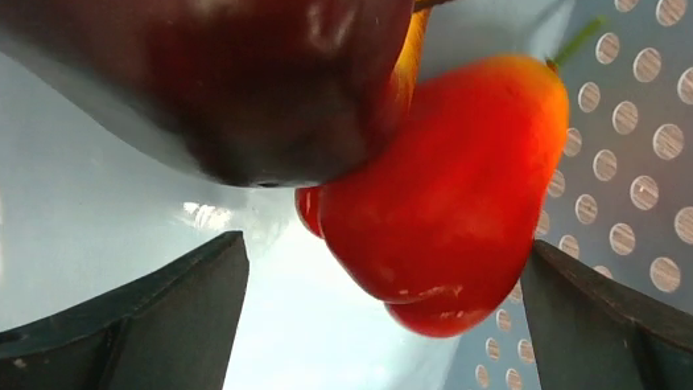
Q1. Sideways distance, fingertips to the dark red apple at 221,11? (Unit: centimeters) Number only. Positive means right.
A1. -2.2

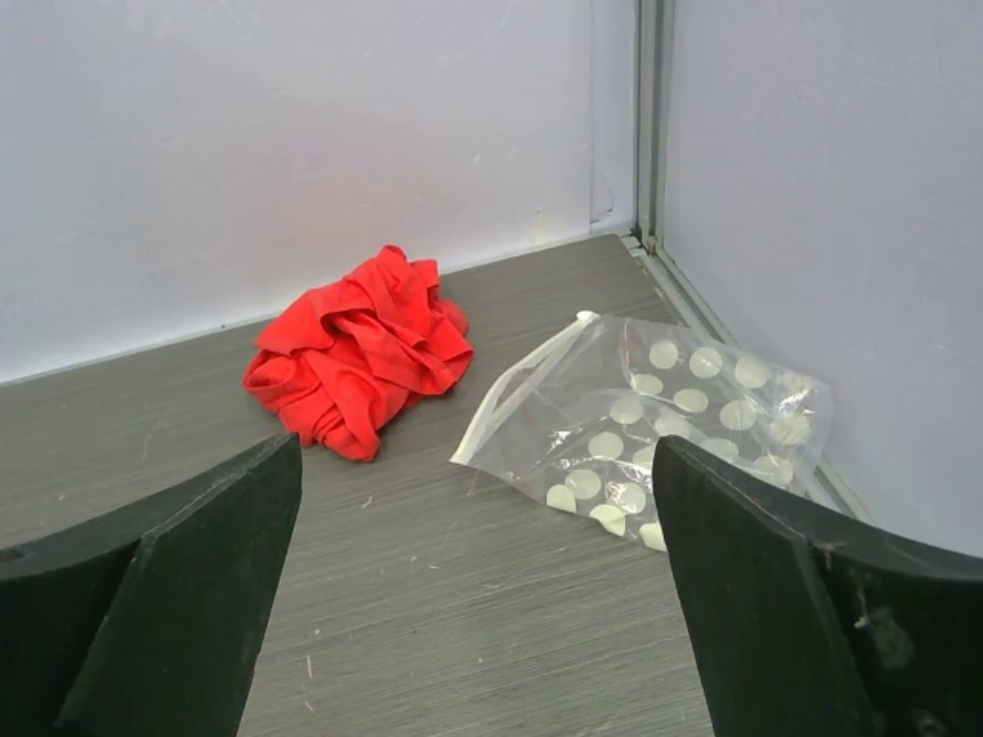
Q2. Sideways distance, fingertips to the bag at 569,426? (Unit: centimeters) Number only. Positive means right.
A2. 7.9

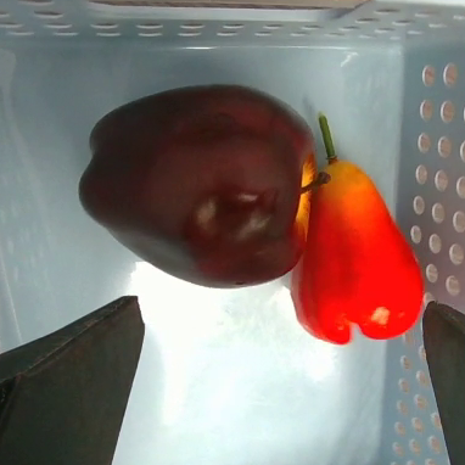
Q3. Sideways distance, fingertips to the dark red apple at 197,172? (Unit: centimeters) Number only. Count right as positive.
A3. -2.7

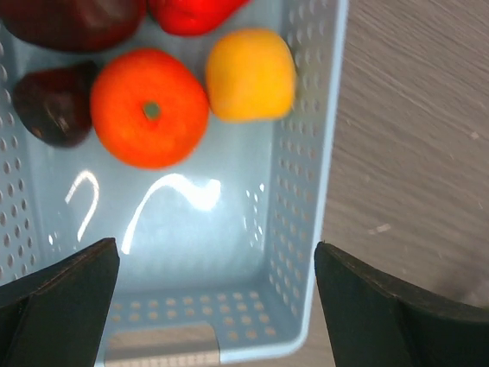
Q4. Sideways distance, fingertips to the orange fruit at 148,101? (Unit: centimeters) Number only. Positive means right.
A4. -4.2

